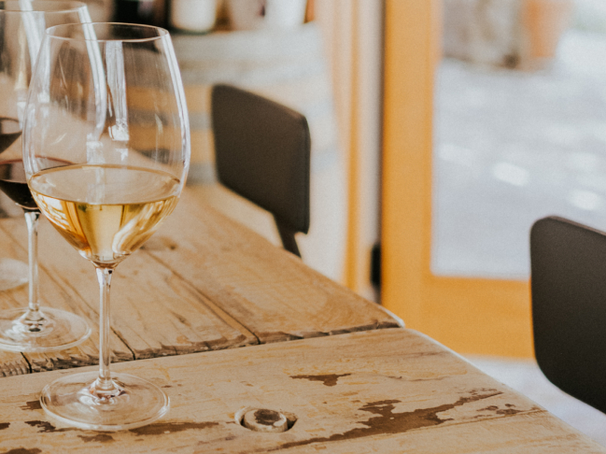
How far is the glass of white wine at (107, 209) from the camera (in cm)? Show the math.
Edge pixels: (107, 22), (107, 430)
Real size ≈ 21.8 cm
Size in the image = 430 − 22 = 408 px
Focal length ≈ 1010 px
Depth = focal length × real size ÷ size in the image = 1010 × 21.8 ÷ 408 = 54.0 cm
